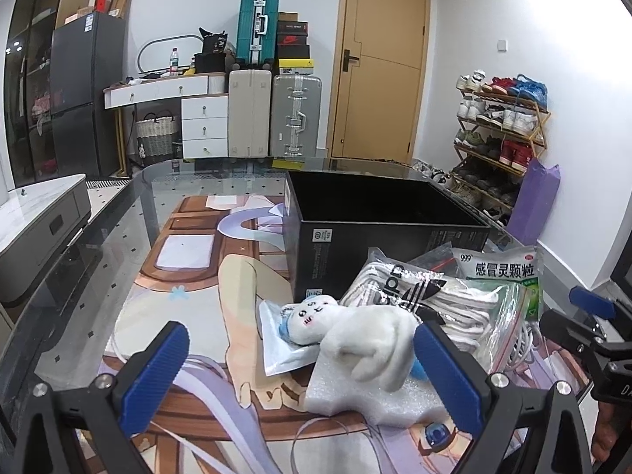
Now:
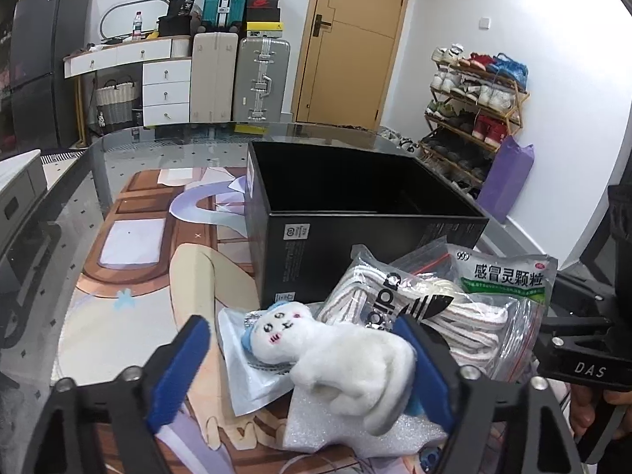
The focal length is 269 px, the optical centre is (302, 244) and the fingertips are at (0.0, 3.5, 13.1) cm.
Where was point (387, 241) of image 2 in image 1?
[399, 246]
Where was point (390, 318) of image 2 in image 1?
[395, 300]
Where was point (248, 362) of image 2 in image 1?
[283, 339]
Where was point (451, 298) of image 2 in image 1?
[444, 282]
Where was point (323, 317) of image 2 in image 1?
[345, 303]
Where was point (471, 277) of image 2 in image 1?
[473, 275]
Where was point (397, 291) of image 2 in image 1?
[401, 278]
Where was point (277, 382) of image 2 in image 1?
[305, 351]
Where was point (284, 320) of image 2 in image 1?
[315, 307]
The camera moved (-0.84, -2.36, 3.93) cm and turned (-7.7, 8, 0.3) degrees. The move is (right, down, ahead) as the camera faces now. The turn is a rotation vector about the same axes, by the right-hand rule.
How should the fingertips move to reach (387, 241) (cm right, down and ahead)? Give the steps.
In image 1: (399, 246)
Lens distortion: small
Corrected for the turn = (399, 246) rotated by (7.7, -8, -0.3) degrees = (359, 210)
Shift in y = 210 - 241 = -31 px
Pixels from centre = 210 - 244 = -34 px
Depth = (focal length * move down - pixels from centre * move ahead) / shift = (269 * (-2.36) - (-34) * 3.93) / (-31) = (-634.84 - (-133.62)) / (-31) = -501.22 / (-31) = 16.2 cm
Right of the camera: about 5.3 cm
Down from the camera: about -0.2 cm
From the fingertips = (right, down, depth) - fingertips = (5.3, -0.2, 16.2) - (0.0, 3.5, 13.1) = (5.3, -3.7, 3.1) cm
Would closing now pinch that exact spot? no
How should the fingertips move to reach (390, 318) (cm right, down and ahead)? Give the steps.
In image 1: (395, 300)
Lens distortion: small
Corrected for the turn = (395, 300) rotated by (7.7, -8, -0.3) degrees = (354, 261)
Shift in y = 261 - 318 = -57 px
Pixels from centre = 261 - 244 = 17 px
Depth = (focal length * move down - pixels from centre * move ahead) / shift = (269 * (-2.36) - 17 * 3.93) / (-57) = (-634.84 - 66.81) / (-57) = -701.65 / (-57) = 12.3 cm
Right of the camera: about 4.3 cm
Down from the camera: about 3.6 cm
From the fingertips = (right, down, depth) - fingertips = (4.3, 3.6, 12.3) - (0.0, 3.5, 13.1) = (4.3, 0.1, -0.8) cm
Would closing now pinch that exact spot? maybe
